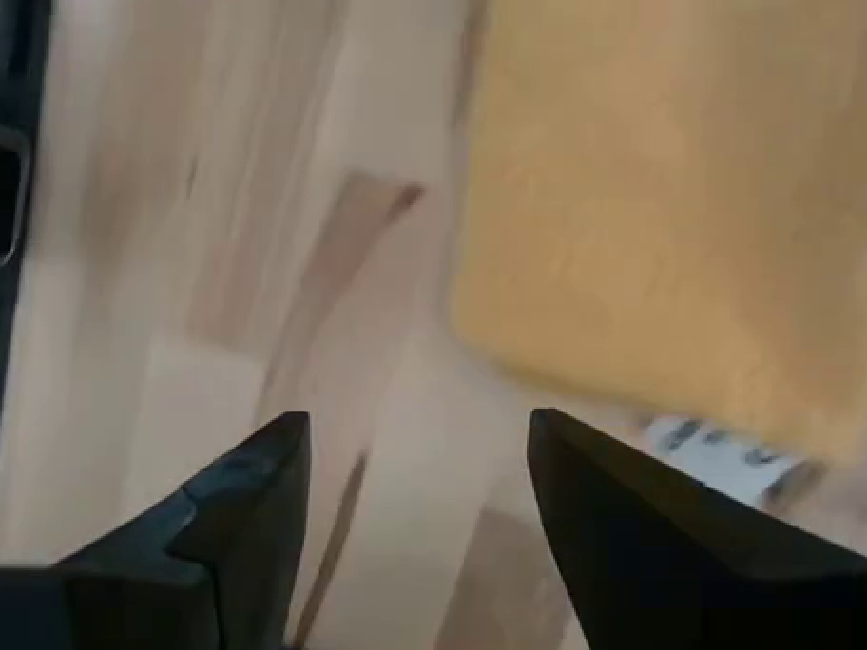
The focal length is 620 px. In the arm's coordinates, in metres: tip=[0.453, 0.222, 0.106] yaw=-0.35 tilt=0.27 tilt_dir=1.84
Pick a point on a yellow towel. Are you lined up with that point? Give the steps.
Yellow towel: pixel (717, 139)
Going straight down, the gripper lands at: (445, 356)
Offset right in the picture: about 0.082 m
Offset up in the picture: about 0.070 m
Picture right, in the arm's axes = (cos(yaw), sin(yaw)) = (cos(-0.35), sin(-0.35)) = (0.939, -0.343)
Picture up, in the arm's axes = (-sin(yaw), cos(yaw)) = (0.343, 0.939)
Move = offset right * picture right + offset up * picture up = 0.082 * (0.939, -0.343) + 0.070 * (0.343, 0.939) = (0.101, 0.038) m
New position = tip + move = (0.453, 0.222) + (0.101, 0.038) = (0.554, 0.260) m
Length of the move = sqrt(0.101^2 + 0.038^2) = 0.108 m
Lined up (within 0.02 m)? 0.108 >= 0.02, so no
